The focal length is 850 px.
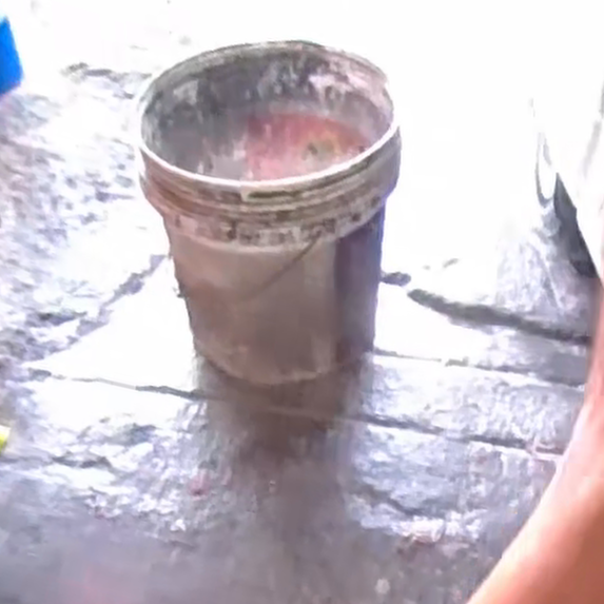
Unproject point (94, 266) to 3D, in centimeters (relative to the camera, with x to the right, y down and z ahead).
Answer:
(-28.8, -4.9, 118.0)

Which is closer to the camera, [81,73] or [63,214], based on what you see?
[63,214]

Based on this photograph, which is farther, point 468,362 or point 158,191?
point 468,362

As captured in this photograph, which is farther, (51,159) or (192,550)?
(51,159)

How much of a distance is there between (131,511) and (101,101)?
2.511 feet

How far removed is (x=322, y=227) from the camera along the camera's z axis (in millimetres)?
858

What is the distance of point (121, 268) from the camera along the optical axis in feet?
3.88

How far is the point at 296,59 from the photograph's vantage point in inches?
40.04

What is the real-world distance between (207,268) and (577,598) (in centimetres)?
67.6

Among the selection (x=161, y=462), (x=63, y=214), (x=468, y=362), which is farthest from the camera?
(x=63, y=214)

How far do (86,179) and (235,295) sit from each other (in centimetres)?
48.3

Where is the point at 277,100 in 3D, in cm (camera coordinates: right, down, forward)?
(-2.9, -24.3, 104.6)

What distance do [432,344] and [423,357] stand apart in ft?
0.09

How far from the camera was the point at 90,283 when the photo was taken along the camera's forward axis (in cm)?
115.6

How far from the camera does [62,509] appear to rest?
89.0 centimetres

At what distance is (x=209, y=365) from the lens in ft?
3.52

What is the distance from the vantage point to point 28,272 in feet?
3.80

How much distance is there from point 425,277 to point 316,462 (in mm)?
350

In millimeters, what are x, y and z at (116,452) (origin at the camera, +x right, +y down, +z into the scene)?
(-211, 172, 956)

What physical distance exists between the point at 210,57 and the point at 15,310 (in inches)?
15.93

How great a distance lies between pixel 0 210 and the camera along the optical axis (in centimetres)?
124.9

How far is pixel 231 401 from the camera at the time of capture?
101.5 cm

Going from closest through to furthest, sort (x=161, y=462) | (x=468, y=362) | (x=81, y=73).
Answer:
(x=161, y=462) < (x=468, y=362) < (x=81, y=73)
